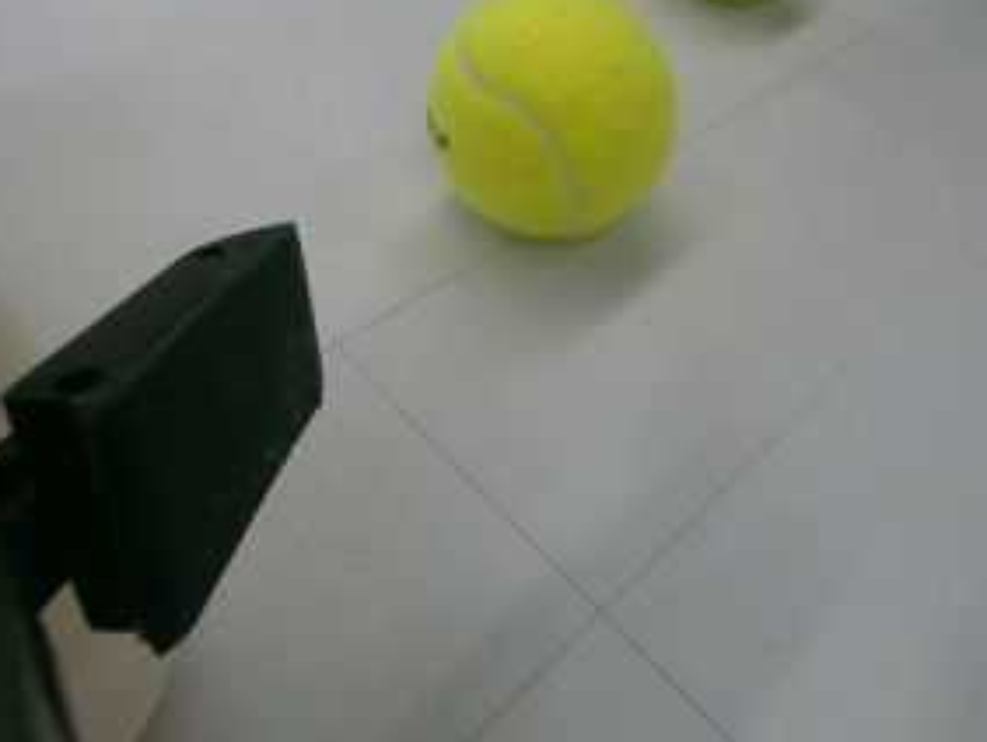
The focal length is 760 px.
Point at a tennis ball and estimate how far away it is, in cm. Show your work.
Location: (551, 89)
Edge pixels: (428, 110), (673, 110)
Size in the image = 673 - 428 = 245 px
Real size: about 6.1 cm
Depth = focal length * real size / size in the image = 760 * 6.1 / 245 = 18.9 cm
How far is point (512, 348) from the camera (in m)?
0.183
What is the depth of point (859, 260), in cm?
22.0
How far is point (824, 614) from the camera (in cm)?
14.6
